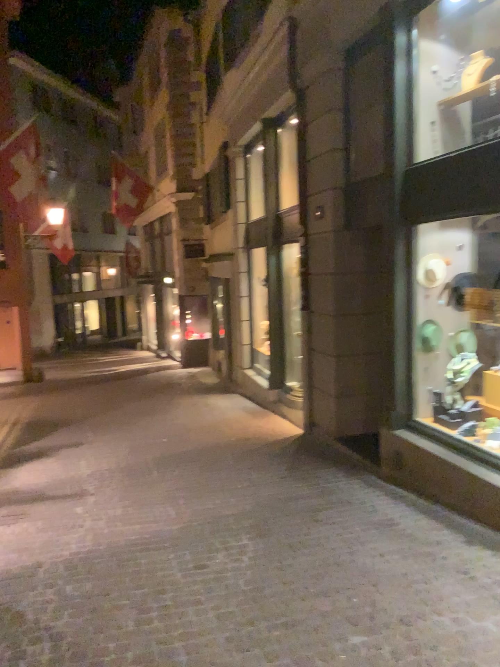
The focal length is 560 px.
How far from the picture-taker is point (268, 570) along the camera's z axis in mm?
3451

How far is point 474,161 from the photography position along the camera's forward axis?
4.16 meters

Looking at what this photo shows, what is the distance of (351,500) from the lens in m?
4.60

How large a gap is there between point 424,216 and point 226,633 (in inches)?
137

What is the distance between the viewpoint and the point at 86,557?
148 inches

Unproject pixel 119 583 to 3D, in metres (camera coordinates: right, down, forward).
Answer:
(-0.79, 1.57, 3.38)

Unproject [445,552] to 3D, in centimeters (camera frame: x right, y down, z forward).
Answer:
(125, 144, 355)

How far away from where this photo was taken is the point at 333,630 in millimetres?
2791

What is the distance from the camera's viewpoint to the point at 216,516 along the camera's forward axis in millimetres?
4414

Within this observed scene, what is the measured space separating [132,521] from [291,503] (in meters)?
1.29

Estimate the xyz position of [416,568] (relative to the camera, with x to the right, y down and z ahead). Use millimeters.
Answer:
(1014, 1460, 3359)

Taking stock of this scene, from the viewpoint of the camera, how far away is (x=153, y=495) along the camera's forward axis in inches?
194

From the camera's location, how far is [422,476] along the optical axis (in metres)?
4.69

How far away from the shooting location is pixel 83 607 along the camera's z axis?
3123 mm
